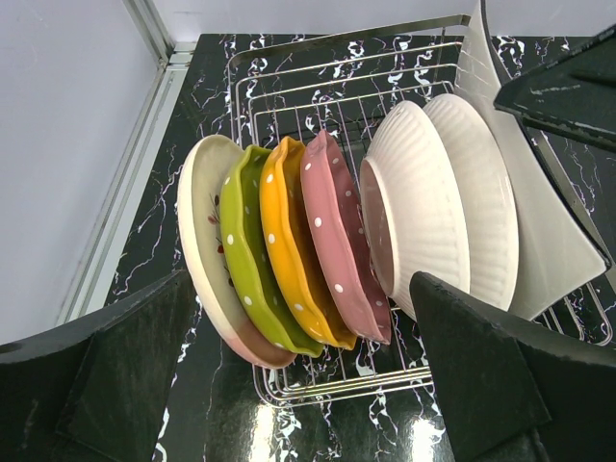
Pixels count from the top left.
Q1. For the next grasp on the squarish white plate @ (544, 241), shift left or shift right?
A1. From what I can see, right.

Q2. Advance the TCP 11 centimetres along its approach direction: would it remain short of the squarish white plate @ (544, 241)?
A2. No.

